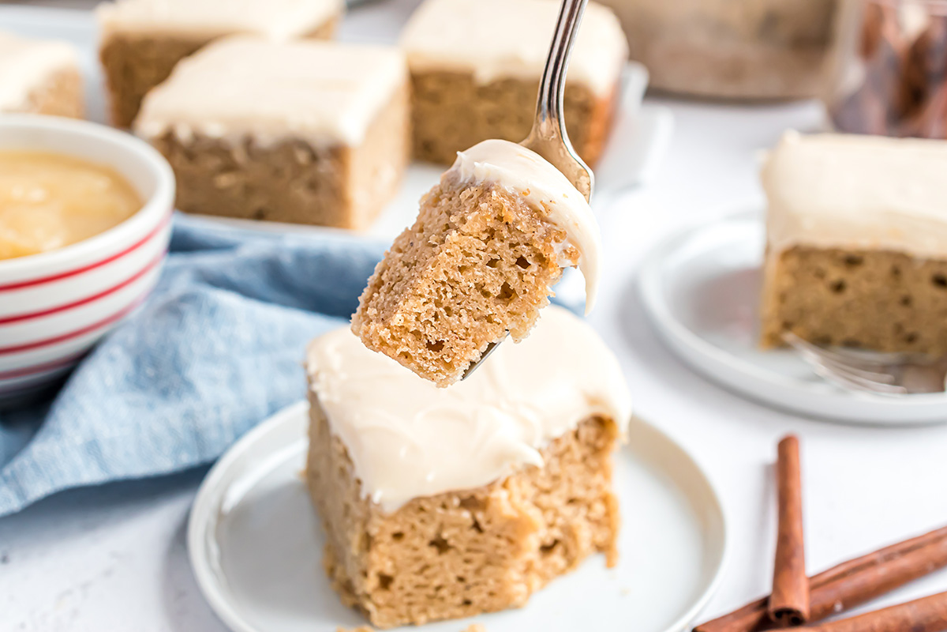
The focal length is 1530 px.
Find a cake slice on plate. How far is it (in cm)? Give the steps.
Pixel: (284, 129)
Endpoints: (134, 126), (407, 133)
Apparent size = √((407 - 134)² + (133 - 126)²) = 273 px
Actual size ≈ 8.1 cm
Depth = focal length · actual size / apparent size = 1530 · 8.1 / 273 = 45.4 cm
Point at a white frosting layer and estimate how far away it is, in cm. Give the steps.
Pixel: (463, 414)
Endpoints: (332, 428), (622, 383)
Apparent size = √((622 - 332)² + (428 - 383)²) = 293 px
Actual size ≈ 5.7 cm
Depth = focal length · actual size / apparent size = 1530 · 5.7 / 293 = 29.8 cm
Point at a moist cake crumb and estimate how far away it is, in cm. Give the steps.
Pixel: (477, 261)
Endpoints: (383, 352), (564, 176)
Apparent size = √((564 - 383)² + (352 - 176)²) = 252 px
Actual size ≈ 4.4 cm
Depth = focal length · actual size / apparent size = 1530 · 4.4 / 252 = 26.7 cm
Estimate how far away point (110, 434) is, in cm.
33.3
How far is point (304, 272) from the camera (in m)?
0.393
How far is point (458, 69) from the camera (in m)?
0.493
